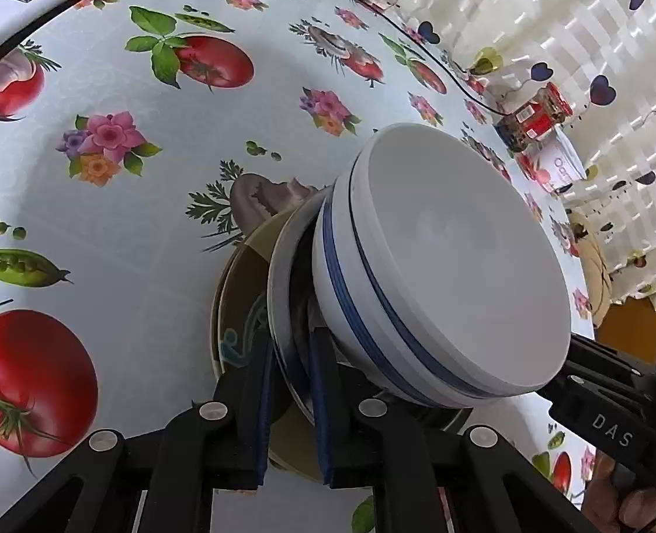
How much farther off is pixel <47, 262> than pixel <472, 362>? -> around 2.9 centimetres
